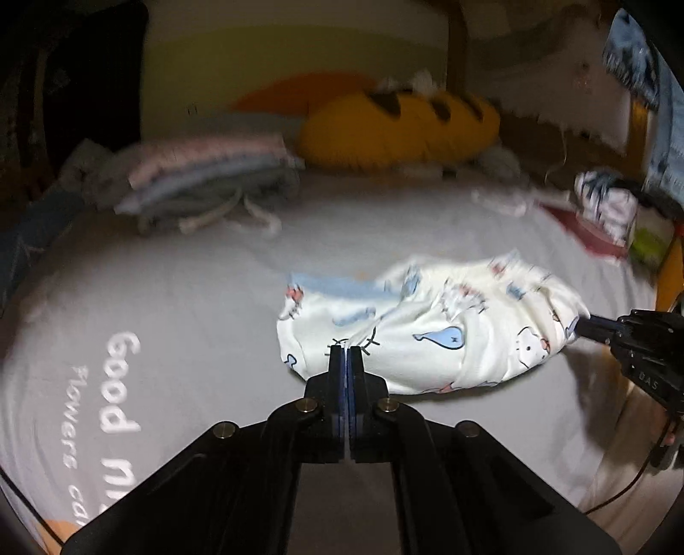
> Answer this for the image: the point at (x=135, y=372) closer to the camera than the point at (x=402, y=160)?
Yes
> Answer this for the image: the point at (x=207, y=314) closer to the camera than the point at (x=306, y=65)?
Yes
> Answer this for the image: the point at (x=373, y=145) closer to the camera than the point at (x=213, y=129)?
Yes
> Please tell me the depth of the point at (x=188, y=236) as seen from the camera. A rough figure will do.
Approximately 34cm
